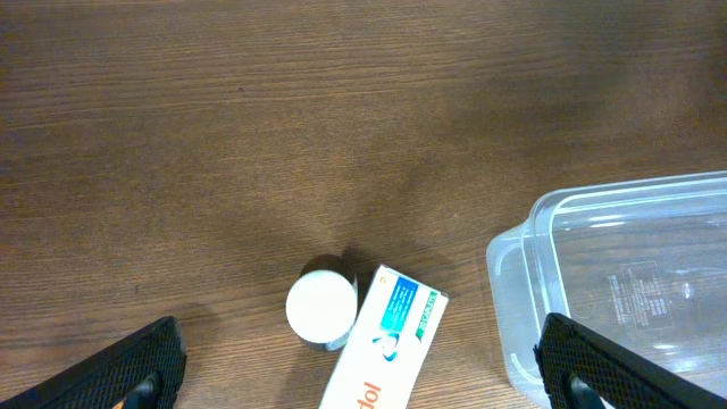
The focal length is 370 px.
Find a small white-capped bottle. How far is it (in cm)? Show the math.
Location: (322, 306)
Opposite edges: (286, 303), (357, 303)
Apparent size = 357 - 286 = 71 px
Actual size ≈ 2.9 cm
Distance = focal length * actual size / apparent size = 370 * 2.9 / 71 = 15.1 cm
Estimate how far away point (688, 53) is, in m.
0.330
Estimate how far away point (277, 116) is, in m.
0.295
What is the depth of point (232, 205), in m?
0.276
